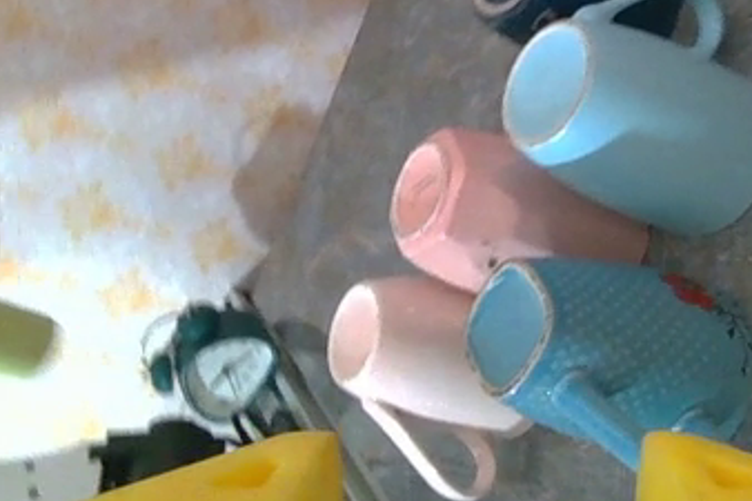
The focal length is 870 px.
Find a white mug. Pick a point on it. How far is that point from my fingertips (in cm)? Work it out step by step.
Where the fingertips would meet: pixel (493, 471), depth ≈ 9.3 cm
White mug: pixel (399, 328), depth ≈ 42.3 cm
Ahead = object depth − fingertip depth = 42.3 − 9.3 = 33.0 cm
Right of the fingertips ≈ -4.4 cm
Down from the fingertips ≈ 5.4 cm
Distance = √(ahead² + right² + down²) = √(33.0² + (-4.4)² + 5.4²) = 33.7 cm
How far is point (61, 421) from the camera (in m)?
0.840
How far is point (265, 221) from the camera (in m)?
0.889
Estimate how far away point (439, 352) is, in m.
0.428
